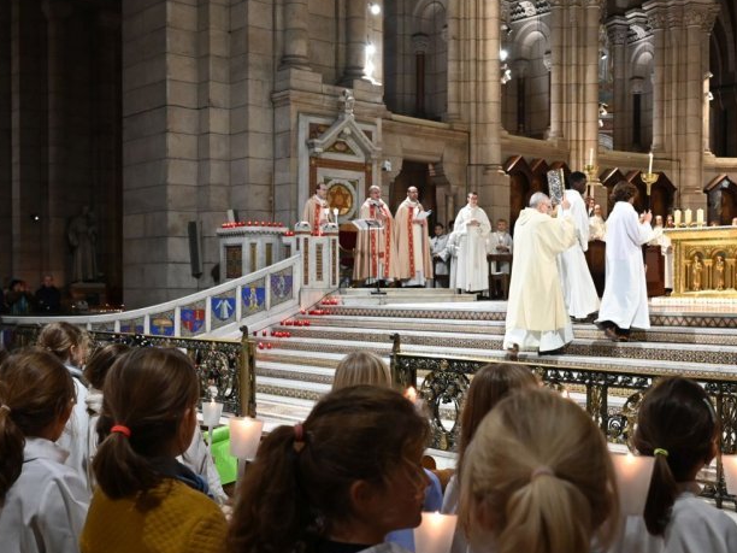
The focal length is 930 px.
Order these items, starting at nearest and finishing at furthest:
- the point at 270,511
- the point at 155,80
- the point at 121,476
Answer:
the point at 270,511 < the point at 121,476 < the point at 155,80

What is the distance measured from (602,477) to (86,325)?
1343 centimetres

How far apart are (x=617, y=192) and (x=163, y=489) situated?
8.46 metres

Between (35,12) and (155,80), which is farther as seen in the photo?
(35,12)

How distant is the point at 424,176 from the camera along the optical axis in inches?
835

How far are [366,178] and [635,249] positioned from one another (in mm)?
8393

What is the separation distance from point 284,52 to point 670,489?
15678mm

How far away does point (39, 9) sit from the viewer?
23669 millimetres

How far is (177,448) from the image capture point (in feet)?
7.39

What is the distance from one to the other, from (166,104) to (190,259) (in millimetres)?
2802

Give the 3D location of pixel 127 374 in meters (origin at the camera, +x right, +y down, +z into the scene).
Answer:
(-0.57, 0.23, 2.25)

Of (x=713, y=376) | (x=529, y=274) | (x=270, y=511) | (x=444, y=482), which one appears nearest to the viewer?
(x=270, y=511)

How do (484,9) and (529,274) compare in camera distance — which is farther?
(484,9)

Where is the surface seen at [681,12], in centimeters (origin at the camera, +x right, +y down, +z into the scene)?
(791, -666, 2336)

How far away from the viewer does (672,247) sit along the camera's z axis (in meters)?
15.0

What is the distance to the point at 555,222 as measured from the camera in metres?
10.3

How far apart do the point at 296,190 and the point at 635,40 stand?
42.7ft

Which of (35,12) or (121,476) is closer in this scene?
(121,476)

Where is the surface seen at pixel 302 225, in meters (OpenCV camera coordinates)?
(-1.06, -0.82, 15.36)

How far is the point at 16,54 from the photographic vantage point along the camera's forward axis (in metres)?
23.5

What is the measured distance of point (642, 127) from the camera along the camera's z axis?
25.5 meters

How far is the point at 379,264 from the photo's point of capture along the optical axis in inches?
673

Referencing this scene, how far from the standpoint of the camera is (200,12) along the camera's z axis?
17343 mm
